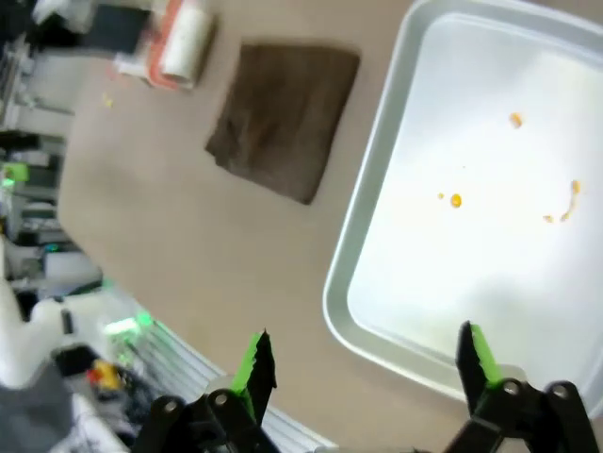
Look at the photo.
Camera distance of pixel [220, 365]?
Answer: 0.429 meters.
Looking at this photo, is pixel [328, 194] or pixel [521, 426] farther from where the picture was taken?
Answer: Pixel [328, 194].
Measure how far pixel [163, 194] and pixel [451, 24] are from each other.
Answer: 0.433 meters.
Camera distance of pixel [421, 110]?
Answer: 0.291 meters.
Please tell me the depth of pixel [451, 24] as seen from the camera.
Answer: 0.268 meters.
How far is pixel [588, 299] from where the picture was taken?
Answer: 0.215 meters.
